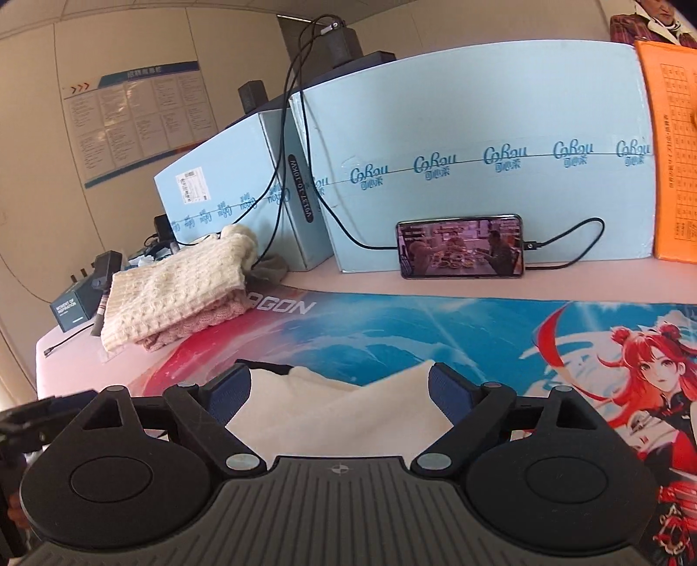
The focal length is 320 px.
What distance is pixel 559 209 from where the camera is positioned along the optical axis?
0.314 meters

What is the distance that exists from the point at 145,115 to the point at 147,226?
84.1cm

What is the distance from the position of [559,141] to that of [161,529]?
1.398 ft

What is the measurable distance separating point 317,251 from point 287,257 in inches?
2.08

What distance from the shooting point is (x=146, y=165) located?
188.6cm

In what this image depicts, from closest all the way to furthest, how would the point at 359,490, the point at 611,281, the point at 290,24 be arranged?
the point at 359,490
the point at 611,281
the point at 290,24

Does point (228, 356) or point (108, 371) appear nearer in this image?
point (228, 356)

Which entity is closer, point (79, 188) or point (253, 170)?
point (253, 170)

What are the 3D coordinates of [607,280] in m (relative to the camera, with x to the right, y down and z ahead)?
(0.314, -0.012, 0.282)

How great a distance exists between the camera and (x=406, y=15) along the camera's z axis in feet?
9.544

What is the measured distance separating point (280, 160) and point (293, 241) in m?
0.136

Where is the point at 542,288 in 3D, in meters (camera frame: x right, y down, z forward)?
(0.231, -0.003, 0.315)

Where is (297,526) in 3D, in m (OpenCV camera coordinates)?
(-0.006, 0.036, 0.040)

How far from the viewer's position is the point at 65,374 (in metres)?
0.441

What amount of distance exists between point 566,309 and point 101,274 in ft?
2.596

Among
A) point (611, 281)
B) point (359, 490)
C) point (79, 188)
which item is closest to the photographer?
point (359, 490)

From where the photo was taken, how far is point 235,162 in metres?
0.523

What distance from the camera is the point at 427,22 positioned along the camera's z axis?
2.843 meters

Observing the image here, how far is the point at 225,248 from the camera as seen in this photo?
1.397 feet

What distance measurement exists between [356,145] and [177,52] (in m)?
2.632

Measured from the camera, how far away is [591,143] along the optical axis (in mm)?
259

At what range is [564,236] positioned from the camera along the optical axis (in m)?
0.325

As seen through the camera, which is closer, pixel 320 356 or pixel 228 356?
pixel 320 356
